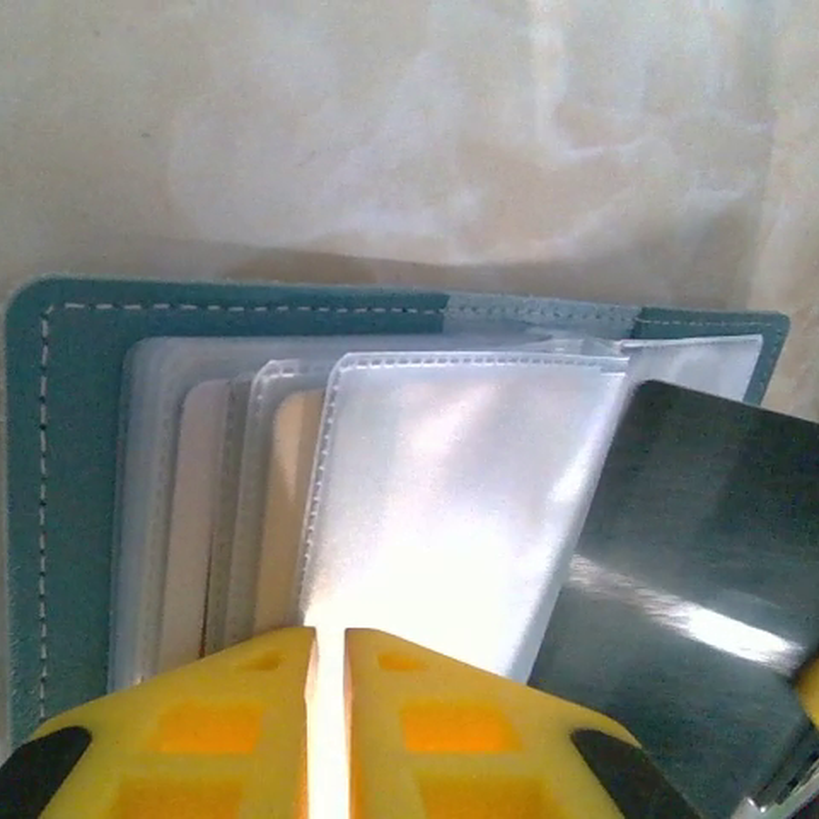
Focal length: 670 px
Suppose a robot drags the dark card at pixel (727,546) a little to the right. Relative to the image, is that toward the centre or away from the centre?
Away from the centre

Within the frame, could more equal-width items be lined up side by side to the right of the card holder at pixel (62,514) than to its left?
Yes

